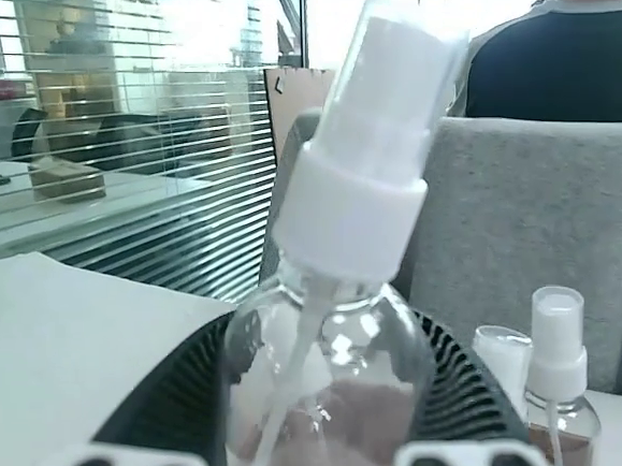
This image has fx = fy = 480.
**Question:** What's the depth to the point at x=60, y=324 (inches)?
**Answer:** About 18.4 in.

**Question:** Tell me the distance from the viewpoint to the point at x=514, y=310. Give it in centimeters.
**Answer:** About 36.9 cm.

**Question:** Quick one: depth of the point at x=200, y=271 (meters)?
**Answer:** About 1.068 m.

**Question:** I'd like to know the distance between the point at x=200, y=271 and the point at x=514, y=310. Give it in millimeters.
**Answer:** About 805 mm.

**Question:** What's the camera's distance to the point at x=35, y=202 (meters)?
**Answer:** About 0.789 m.

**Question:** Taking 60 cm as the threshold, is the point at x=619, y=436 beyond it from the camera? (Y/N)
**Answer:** N.

